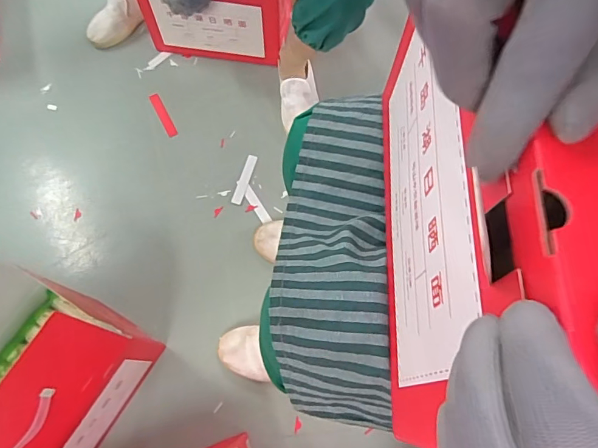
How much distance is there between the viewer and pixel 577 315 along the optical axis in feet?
0.397

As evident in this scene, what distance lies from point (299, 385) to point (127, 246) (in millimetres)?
638

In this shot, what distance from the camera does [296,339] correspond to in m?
0.335

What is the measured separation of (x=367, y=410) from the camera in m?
0.358

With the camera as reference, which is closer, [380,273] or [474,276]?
[474,276]

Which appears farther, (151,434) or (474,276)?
(151,434)

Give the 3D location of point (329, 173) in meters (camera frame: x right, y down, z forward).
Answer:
(0.029, -0.048, 0.410)

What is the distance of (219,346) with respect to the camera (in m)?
0.810

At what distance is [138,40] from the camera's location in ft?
3.537

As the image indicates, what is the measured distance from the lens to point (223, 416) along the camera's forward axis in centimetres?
79.6

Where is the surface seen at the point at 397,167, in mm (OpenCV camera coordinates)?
(74, -42, 328)

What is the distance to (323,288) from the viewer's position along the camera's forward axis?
1.101 feet

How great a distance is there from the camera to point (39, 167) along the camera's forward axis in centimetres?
97.0

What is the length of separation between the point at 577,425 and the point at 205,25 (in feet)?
3.401

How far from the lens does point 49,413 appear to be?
0.548 m

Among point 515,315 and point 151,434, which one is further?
point 151,434

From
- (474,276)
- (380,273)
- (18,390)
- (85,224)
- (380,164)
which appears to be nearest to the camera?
(474,276)

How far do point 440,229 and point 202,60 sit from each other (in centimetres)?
98.5

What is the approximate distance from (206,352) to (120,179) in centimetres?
42.8

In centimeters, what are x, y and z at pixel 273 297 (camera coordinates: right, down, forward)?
(-1.9, 5.7, 33.2)

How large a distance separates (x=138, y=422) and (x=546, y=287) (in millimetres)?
819

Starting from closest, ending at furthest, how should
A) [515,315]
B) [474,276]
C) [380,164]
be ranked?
1. [515,315]
2. [474,276]
3. [380,164]

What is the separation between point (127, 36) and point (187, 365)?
2.638 feet
